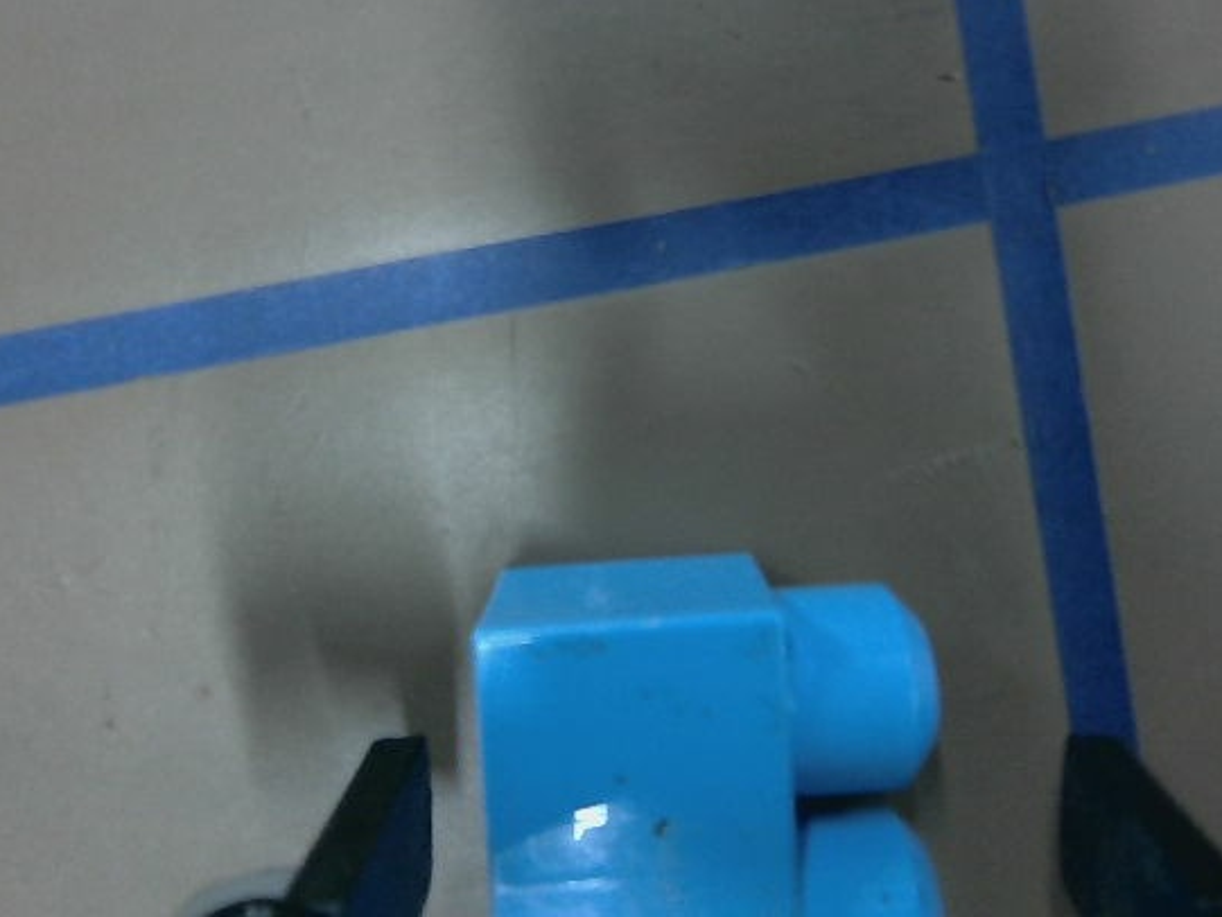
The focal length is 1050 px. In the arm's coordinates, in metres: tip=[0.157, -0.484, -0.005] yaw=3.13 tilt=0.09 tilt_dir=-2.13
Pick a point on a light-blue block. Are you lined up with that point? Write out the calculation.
Light-blue block: pixel (667, 737)
Spot straight below the gripper: (753, 754)
Offset right in the image ~ -0.014 m
Offset up in the image ~ 0.016 m
Image right, in the arm's axes = (cos(yaw), sin(yaw)) = (cos(3.13), sin(3.13)) = (-1.000, 0.012)
Image up, in the arm's axes = (-sin(yaw), cos(yaw)) = (-0.012, -1.000)
Move = offset right * image right + offset up * image up = -0.014 * (-1.000, 0.012) + 0.016 * (-0.012, -1.000) = (0.014, -0.016) m
New position = tip + move = (0.157, -0.484) + (0.014, -0.016) = (0.171, -0.500) m
Distance to move = sqrt(0.014**2 + (-0.016)**2) = 0.021 m
Lined up (within 0.02 m)? 0.021 >= 0.02, so no
